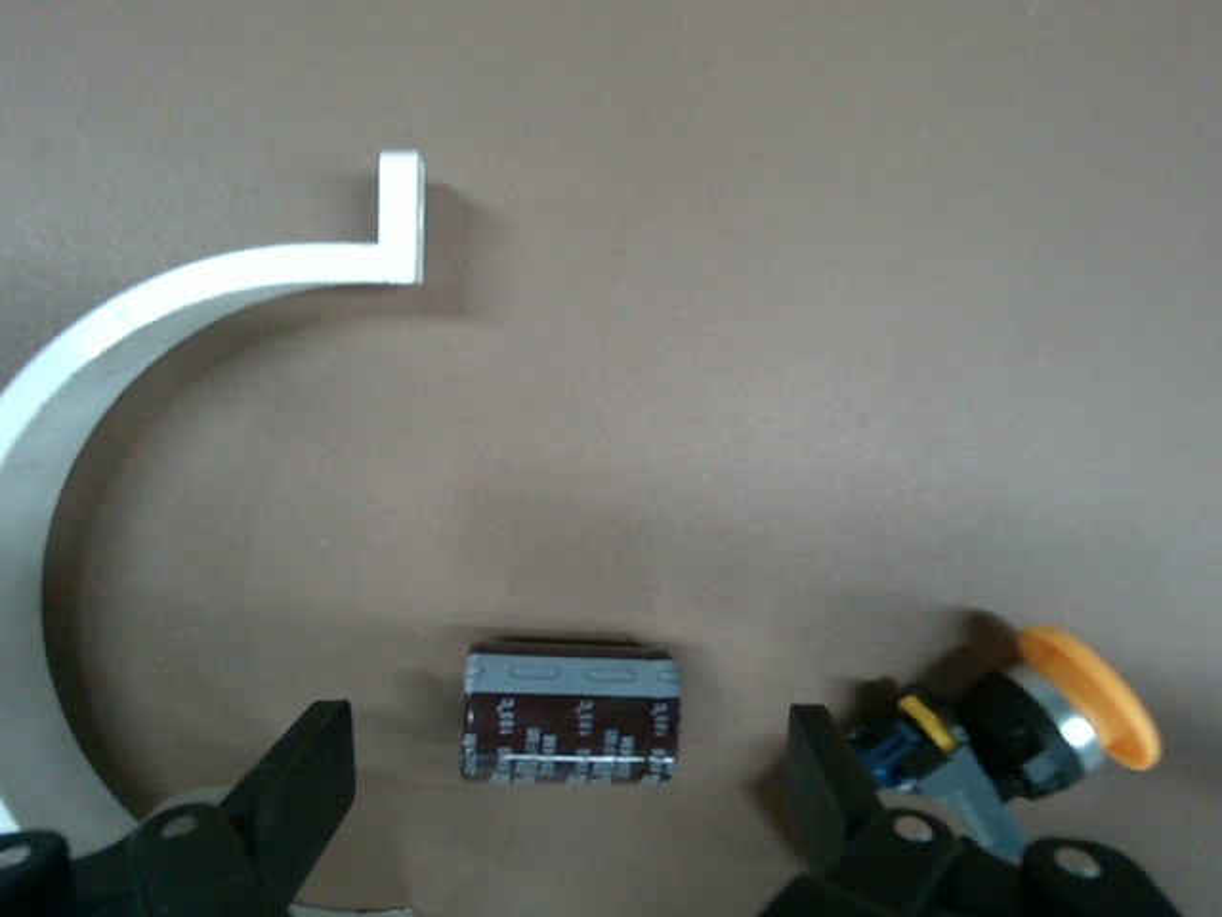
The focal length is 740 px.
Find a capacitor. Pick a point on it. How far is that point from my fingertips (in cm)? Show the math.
Where the fingertips would meet: pixel (570, 746), depth ~ 16.4 cm
Capacitor: pixel (569, 715), depth ~ 14.9 cm
Forward = object depth - fingertip depth = 14.9 - 16.4 = -1.5 cm
Right of the fingertips ~ 0.1 cm
Down from the fingertips ~ -1.2 cm
Distance = sqrt(forward**2 + right**2 + down**2) = sqrt((-1.5)**2 + 0.1**2 + (-1.2)**2) = 1.9 cm
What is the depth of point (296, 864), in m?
0.125
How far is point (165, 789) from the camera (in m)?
0.165
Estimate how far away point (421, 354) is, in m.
0.166
